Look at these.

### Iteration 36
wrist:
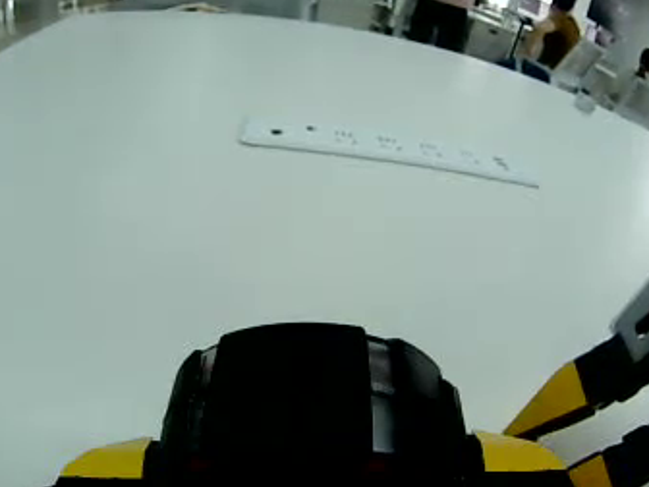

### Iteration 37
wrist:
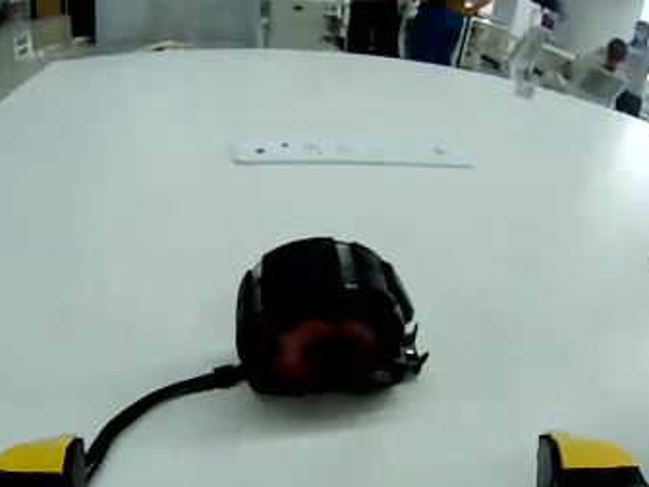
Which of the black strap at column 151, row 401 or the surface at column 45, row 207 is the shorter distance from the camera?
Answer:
The black strap at column 151, row 401.
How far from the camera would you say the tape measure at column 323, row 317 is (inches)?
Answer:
About 7.1 in.
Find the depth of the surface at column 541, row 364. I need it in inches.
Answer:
About 9.9 in.
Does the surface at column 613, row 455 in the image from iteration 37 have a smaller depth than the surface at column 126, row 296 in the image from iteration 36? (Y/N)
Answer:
Y.
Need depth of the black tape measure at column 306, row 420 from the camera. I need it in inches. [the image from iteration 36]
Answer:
About 3.0 in.
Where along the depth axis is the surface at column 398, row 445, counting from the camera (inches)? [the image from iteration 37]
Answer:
About 7.9 in.
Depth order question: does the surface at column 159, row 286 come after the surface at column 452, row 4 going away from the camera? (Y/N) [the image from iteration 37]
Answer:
N.
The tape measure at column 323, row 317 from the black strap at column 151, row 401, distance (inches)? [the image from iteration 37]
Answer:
About 4.3 in.
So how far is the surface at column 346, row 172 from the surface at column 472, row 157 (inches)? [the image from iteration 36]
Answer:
About 6.2 in.
